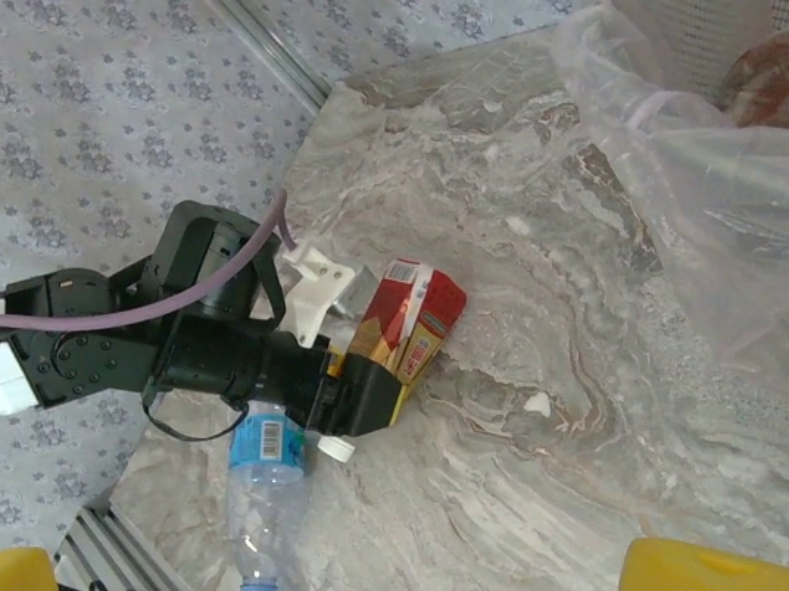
The distance from the camera to the bottle at (267,488) is 51.6 cm.
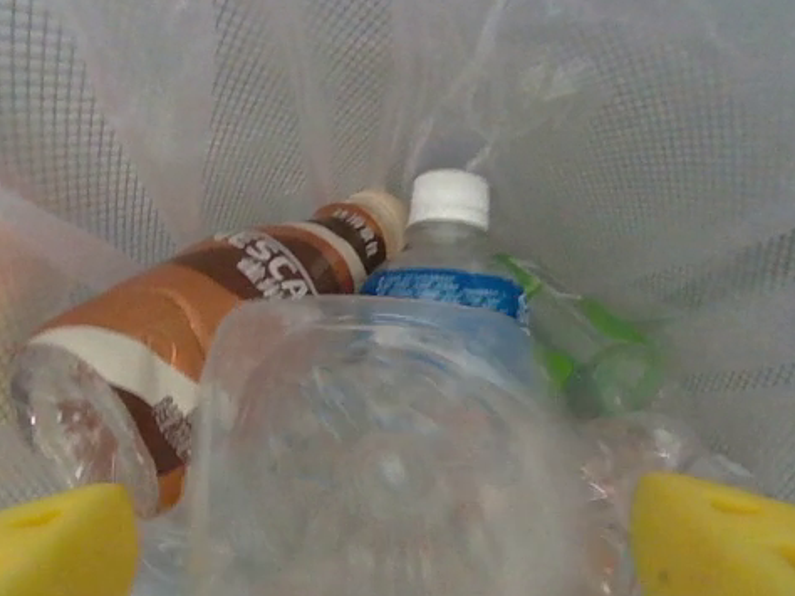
The distance from the camera to the brown bottle is 15.7 cm.
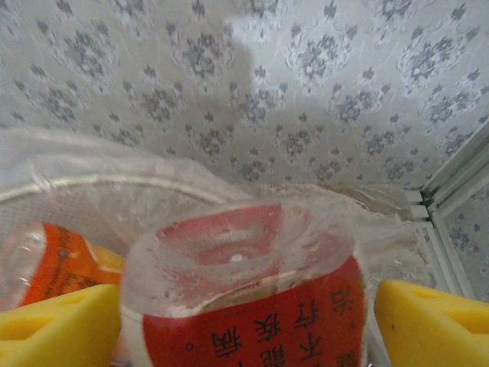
The distance from the camera to the red label at (308,325) is 6.9 cm.
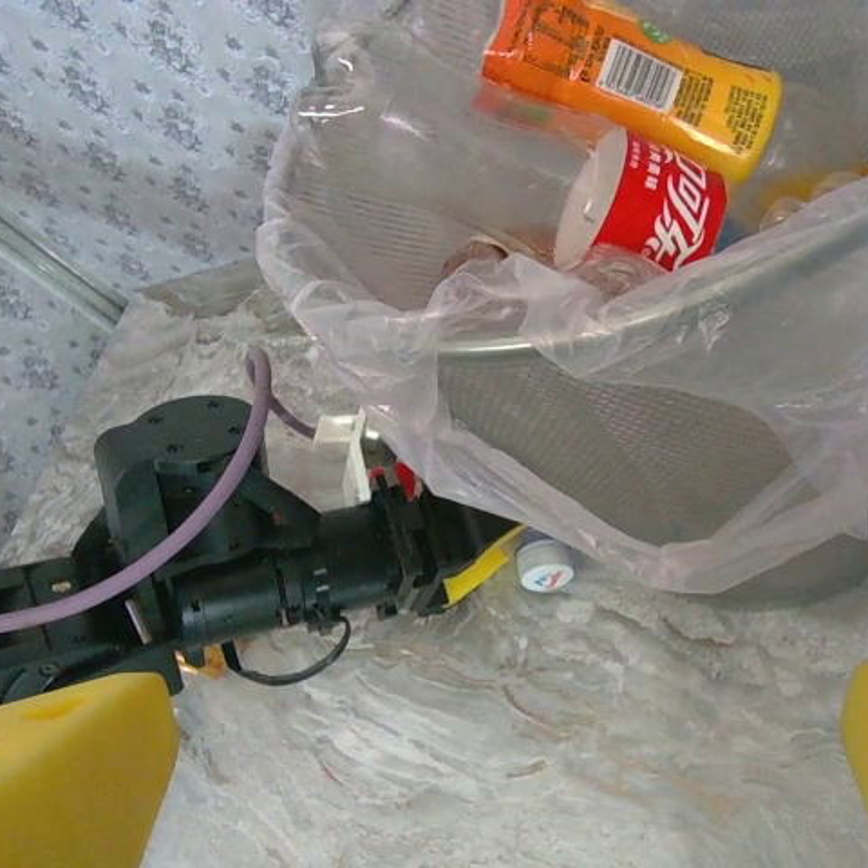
The distance from the camera to the bottle at (393,122) is 31.2 cm.
